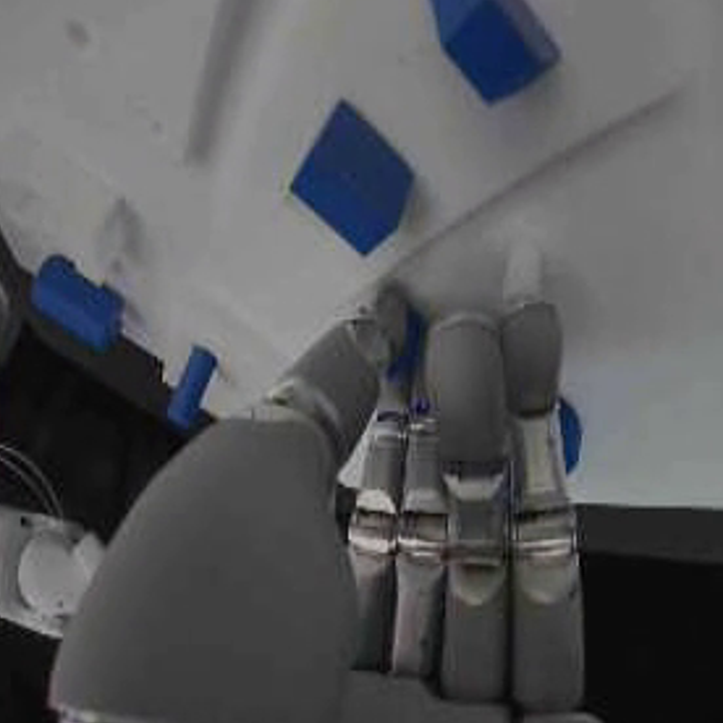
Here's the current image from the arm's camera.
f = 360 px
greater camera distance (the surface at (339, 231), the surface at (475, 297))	surface at (475, 297)
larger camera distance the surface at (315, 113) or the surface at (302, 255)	surface at (302, 255)
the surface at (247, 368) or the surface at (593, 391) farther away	surface at (247, 368)
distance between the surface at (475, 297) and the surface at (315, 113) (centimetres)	6.6
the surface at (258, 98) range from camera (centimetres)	8.3
